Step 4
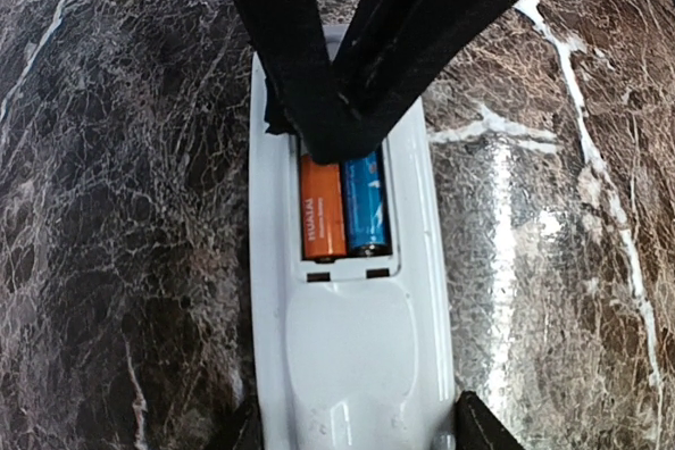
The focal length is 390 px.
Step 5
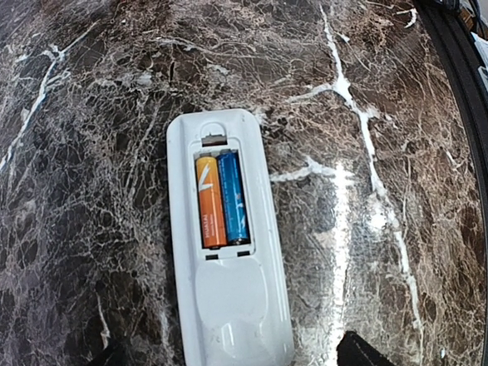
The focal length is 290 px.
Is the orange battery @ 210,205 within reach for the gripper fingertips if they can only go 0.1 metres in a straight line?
yes
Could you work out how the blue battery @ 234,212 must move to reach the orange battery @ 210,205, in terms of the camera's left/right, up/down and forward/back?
0.011 metres left, 0.003 metres up, 0.001 metres forward
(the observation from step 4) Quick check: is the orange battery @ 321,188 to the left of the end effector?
yes
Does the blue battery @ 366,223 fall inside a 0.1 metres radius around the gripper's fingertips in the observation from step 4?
yes
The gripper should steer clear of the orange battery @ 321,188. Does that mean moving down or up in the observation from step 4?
down
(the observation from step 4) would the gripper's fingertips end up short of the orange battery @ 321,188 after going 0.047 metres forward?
no
